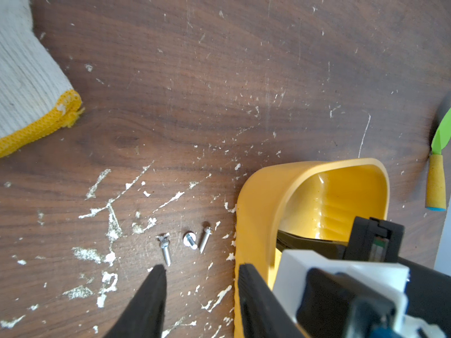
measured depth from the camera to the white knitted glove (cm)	11
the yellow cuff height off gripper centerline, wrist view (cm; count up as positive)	+6
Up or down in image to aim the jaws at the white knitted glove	up
